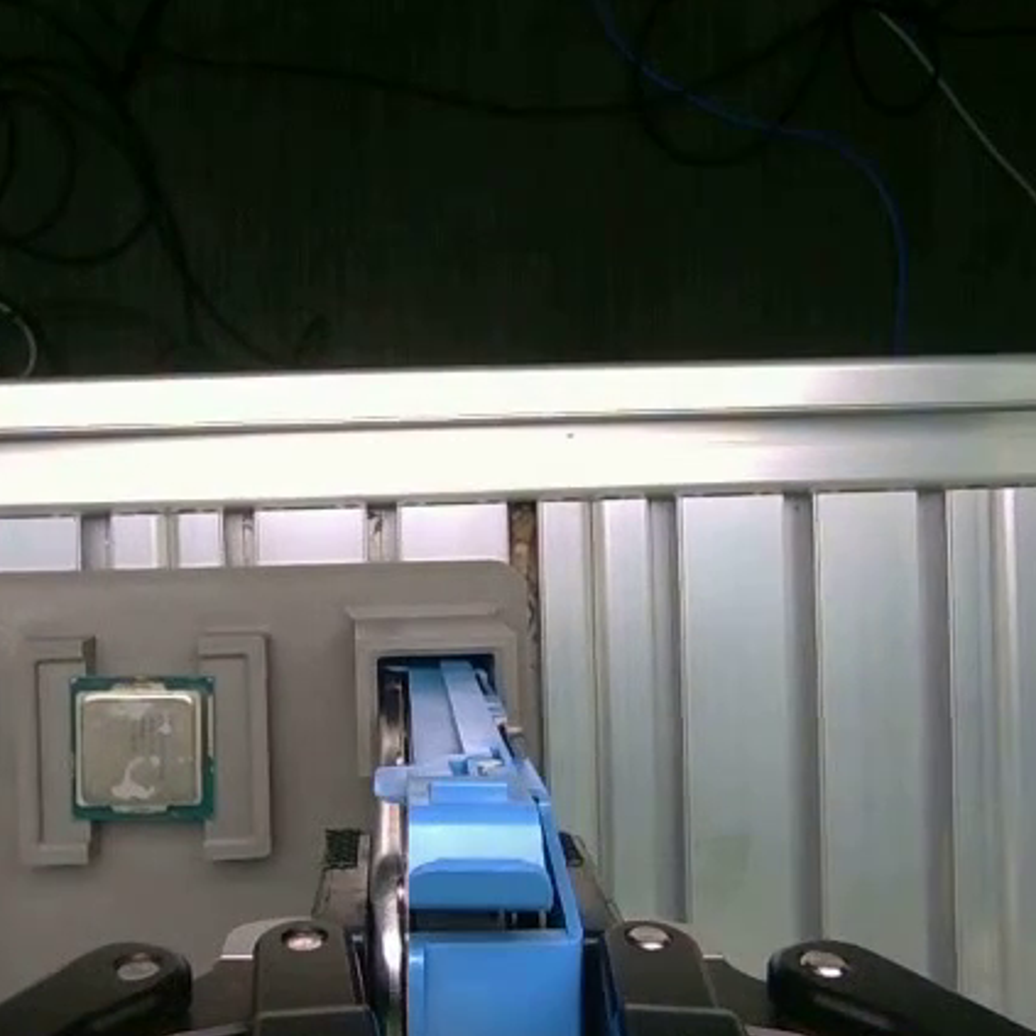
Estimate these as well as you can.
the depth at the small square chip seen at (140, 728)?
24.8 cm or so.
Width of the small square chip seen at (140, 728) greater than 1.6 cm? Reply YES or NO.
YES
